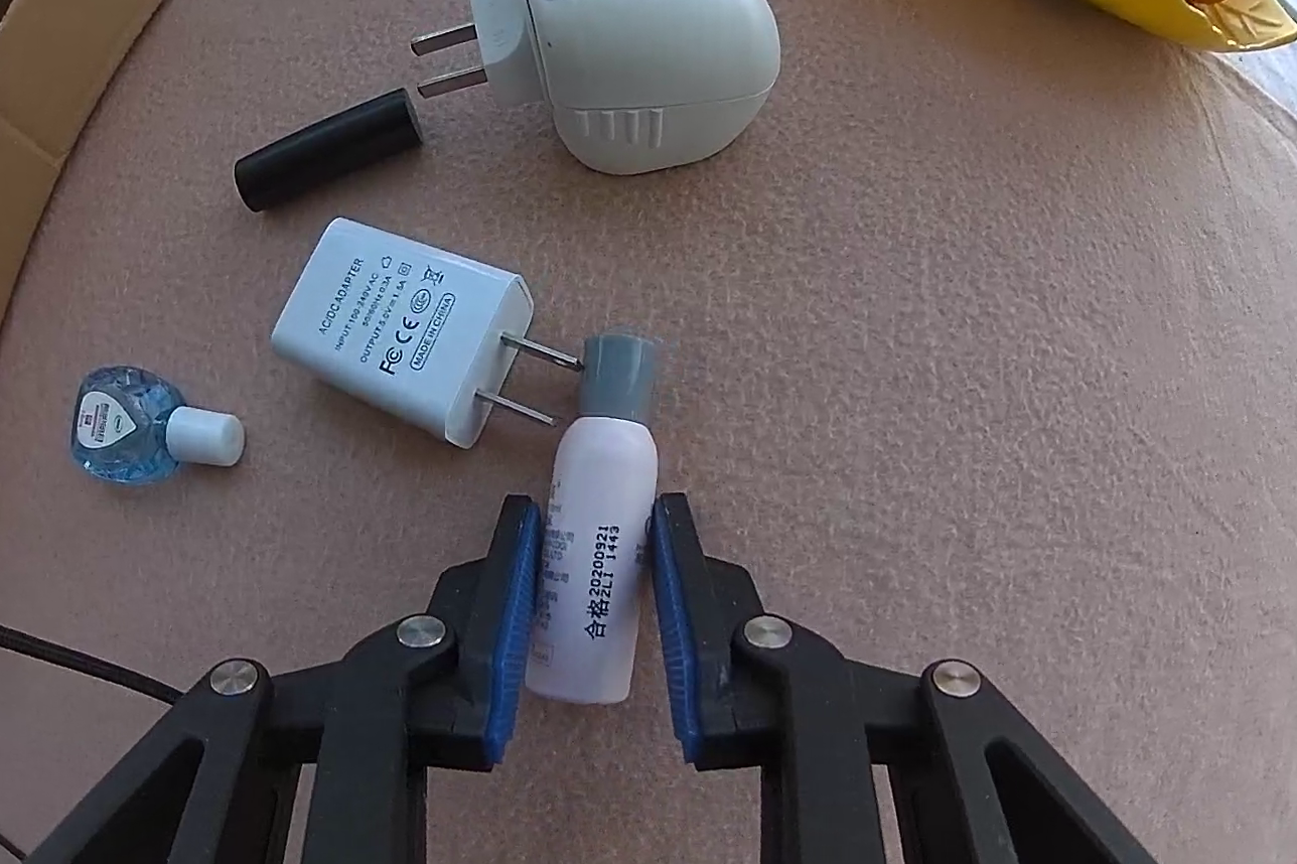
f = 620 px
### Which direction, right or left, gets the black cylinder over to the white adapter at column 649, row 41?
right

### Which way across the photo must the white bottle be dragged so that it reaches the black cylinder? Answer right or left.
left

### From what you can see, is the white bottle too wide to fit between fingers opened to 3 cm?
no

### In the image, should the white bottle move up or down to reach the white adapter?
up

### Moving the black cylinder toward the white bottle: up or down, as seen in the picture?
down

